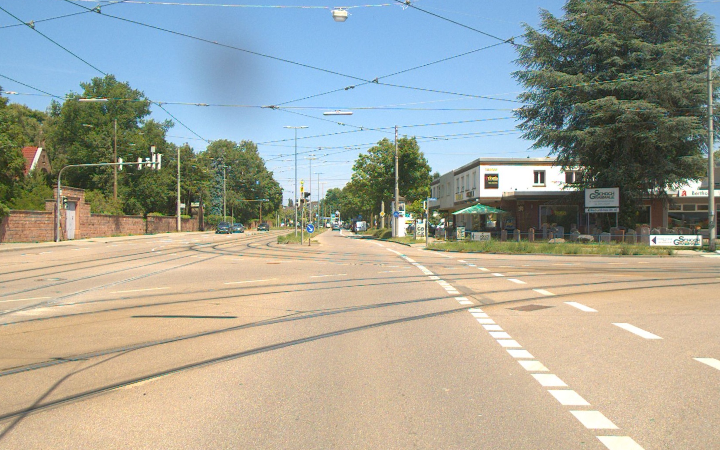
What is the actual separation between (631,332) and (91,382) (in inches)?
291

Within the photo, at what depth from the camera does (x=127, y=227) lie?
68.9 m

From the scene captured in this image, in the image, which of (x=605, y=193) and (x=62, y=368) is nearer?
(x=62, y=368)

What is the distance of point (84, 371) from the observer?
726 cm

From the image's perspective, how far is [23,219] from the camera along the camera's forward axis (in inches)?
1818

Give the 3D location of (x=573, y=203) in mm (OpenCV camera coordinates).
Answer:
(17833, -1694, 58737)

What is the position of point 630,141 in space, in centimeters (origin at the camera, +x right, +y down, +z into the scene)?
(1761, -519, 4567)

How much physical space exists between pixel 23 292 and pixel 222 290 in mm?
4443

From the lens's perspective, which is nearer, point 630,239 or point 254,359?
point 254,359

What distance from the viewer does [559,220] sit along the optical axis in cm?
5451

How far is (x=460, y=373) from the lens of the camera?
7.41m

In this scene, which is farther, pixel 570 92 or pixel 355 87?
pixel 570 92

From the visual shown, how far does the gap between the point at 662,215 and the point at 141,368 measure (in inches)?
2244

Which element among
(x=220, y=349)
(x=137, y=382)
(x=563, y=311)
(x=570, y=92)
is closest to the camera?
(x=137, y=382)

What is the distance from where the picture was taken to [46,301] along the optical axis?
13862 mm

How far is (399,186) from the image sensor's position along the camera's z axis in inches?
3056

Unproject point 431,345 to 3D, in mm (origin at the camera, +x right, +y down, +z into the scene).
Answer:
(923, 1479, 9087)

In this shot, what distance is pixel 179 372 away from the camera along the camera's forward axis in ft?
24.1

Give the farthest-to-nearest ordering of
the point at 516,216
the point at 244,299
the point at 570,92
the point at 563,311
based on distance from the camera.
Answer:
1. the point at 516,216
2. the point at 570,92
3. the point at 244,299
4. the point at 563,311

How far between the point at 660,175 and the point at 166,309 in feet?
134

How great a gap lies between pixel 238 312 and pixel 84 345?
355 cm

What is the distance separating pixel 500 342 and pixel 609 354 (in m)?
1.39

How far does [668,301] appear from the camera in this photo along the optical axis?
46.7 ft
